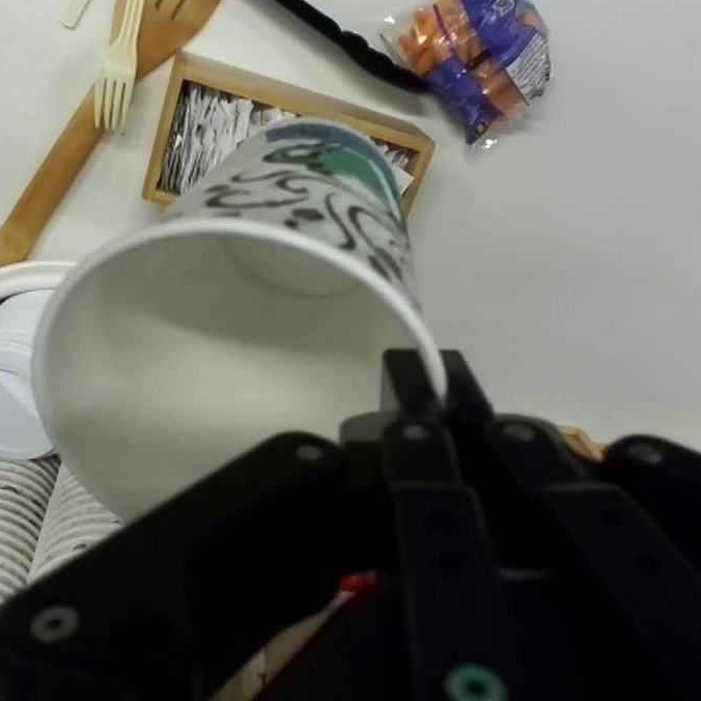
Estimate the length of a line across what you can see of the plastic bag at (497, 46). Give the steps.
Physical size ≈ 8.2 cm
Opposite edges: (429, 86), (542, 21)
Apparent size = √((542 - 429)² + (86 - 21)²) = 130 px
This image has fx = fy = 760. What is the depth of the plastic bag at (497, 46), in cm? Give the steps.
Depth = focal length · physical size / apparent size = 760 · 8.2 / 130 = 47.9 cm
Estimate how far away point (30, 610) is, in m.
0.09
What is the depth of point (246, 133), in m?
0.48
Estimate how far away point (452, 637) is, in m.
0.07
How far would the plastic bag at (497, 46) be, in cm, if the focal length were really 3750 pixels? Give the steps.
Depth = focal length · physical size / apparent size = 3750 · 8.2 / 130 = 236.5 cm
